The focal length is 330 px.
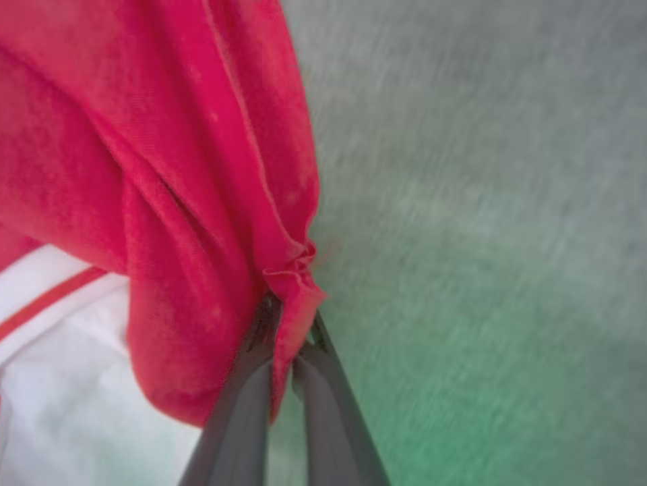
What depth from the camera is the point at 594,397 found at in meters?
0.09

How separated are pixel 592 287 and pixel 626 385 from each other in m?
0.03

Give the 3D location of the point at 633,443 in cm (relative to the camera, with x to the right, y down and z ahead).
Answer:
(8.1, 5.3, 9.3)

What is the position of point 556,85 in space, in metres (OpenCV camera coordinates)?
(0.056, -0.038, 0.086)

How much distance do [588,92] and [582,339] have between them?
6.1 cm

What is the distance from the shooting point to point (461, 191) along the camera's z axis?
8.8 cm

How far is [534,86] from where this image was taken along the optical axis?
0.282ft

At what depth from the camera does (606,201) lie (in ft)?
0.29

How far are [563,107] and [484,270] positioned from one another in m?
0.04

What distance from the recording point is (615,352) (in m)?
0.09

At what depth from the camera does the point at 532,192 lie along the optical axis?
0.09 meters

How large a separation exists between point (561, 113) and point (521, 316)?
0.05m

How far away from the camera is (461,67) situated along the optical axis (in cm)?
8.6

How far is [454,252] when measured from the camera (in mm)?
90

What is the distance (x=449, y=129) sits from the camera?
0.09m

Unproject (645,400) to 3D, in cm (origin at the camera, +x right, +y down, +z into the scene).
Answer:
(8.3, 4.1, 9.2)

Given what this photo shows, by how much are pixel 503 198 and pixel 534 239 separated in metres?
0.01

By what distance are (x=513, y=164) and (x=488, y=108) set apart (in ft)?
0.05
